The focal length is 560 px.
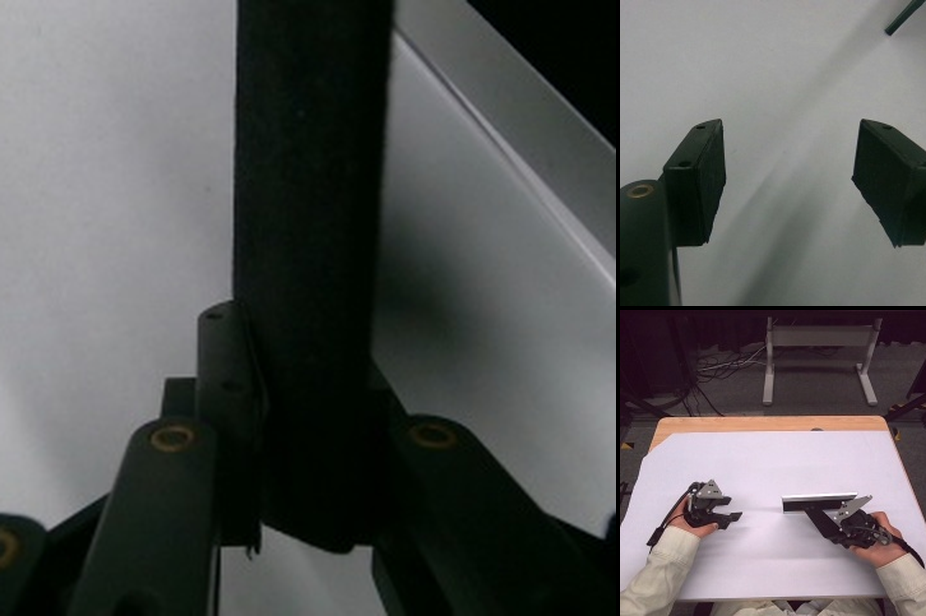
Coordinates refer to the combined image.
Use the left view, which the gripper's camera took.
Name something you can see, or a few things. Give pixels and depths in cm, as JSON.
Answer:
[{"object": "bar", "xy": [309, 257], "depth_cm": 7.0}]

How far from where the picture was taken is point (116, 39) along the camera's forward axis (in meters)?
0.137

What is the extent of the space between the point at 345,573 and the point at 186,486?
5.4 centimetres

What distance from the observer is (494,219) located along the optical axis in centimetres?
13.9

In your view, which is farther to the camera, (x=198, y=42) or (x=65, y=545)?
(x=198, y=42)

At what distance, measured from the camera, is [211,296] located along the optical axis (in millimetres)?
125

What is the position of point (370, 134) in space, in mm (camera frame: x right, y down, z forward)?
(6, -18, 61)

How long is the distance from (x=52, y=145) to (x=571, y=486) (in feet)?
0.462

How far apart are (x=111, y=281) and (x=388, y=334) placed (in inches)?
2.54

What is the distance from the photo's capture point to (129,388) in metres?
0.118

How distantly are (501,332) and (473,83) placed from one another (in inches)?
2.44

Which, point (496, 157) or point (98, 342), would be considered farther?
point (496, 157)

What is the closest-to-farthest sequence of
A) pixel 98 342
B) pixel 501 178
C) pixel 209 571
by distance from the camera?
pixel 209 571 → pixel 98 342 → pixel 501 178

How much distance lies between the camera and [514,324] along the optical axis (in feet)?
0.438

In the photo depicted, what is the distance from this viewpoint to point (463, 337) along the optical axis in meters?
0.132

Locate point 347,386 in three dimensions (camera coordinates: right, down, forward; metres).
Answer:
(0.005, 0.010, 0.072)

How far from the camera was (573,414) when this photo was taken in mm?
131

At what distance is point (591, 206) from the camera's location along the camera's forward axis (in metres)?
0.143
